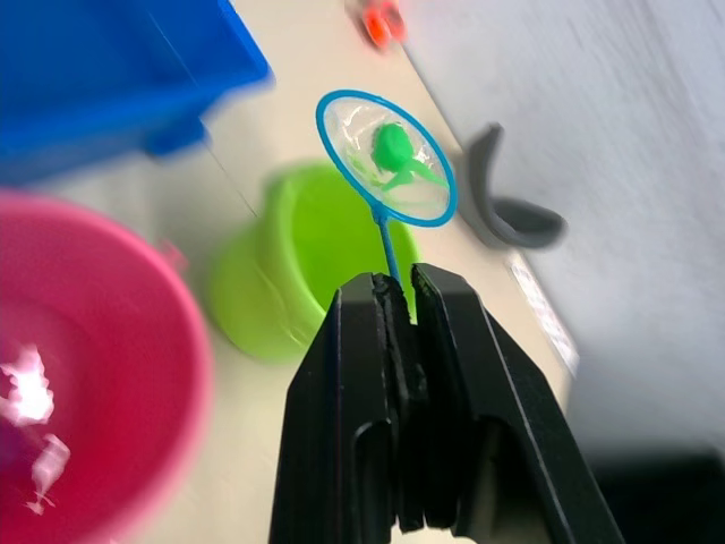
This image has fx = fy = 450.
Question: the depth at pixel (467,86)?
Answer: 57.2 centimetres

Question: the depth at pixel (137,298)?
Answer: 18.8 centimetres

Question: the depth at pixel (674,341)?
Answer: 60.6 centimetres

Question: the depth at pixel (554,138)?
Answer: 54.6 centimetres

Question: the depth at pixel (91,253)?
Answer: 17.7 centimetres

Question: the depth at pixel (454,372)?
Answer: 6.1 centimetres

